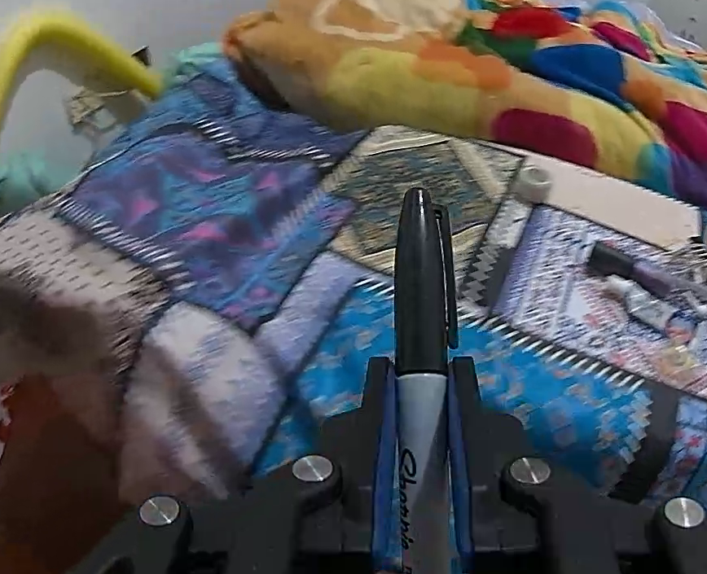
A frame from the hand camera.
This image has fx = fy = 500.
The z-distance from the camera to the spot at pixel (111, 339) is 33.6 cm.
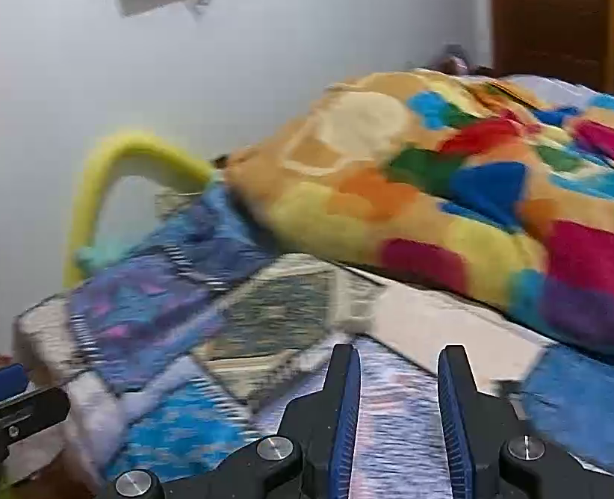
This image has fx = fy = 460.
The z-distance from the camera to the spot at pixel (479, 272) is 55.6 cm.
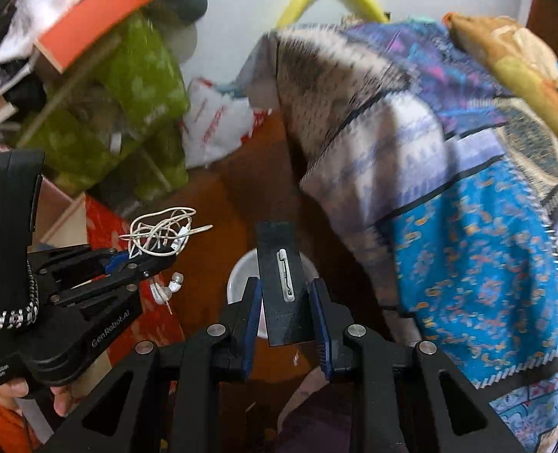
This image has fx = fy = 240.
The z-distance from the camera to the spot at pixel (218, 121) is 71.1 cm.
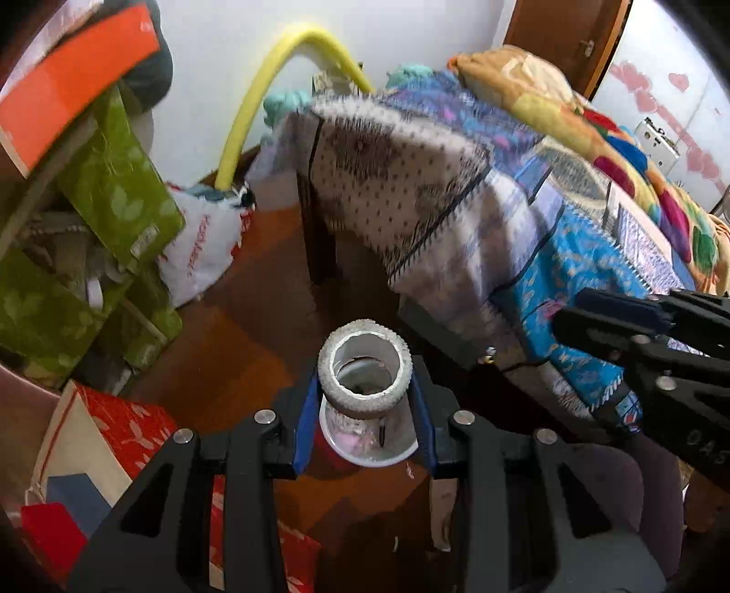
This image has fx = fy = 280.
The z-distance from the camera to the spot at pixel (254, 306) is 69.9 cm.
